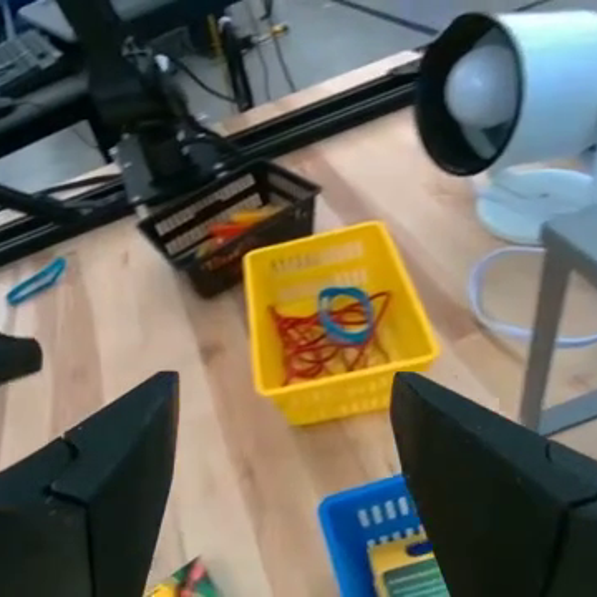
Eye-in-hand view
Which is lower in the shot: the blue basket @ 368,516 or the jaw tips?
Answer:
In the shot, the blue basket @ 368,516 appears lower than the jaw tips.
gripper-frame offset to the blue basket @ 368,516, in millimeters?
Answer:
Move the gripper 58 mm to the right, 144 mm down and 122 mm forward.
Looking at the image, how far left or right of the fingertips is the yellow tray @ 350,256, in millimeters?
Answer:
Approximately 85 mm to the right.
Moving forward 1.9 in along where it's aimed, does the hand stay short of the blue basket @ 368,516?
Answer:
yes
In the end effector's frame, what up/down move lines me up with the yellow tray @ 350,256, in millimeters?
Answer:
The up/down move of the end effector in its own frame that lines it up with the yellow tray @ 350,256 is 67 mm down.
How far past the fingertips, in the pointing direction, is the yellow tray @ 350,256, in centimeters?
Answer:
The yellow tray @ 350,256 is 33.3 cm ahead.
